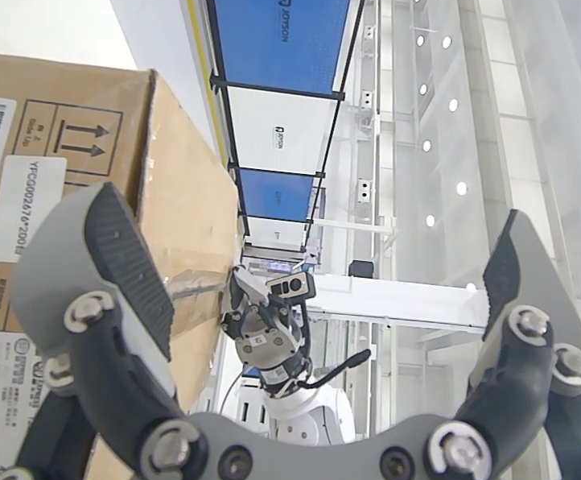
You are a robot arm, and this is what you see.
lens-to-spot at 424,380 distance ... 6.19 metres
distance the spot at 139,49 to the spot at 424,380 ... 6.09 metres
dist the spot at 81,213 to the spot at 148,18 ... 2.23 metres
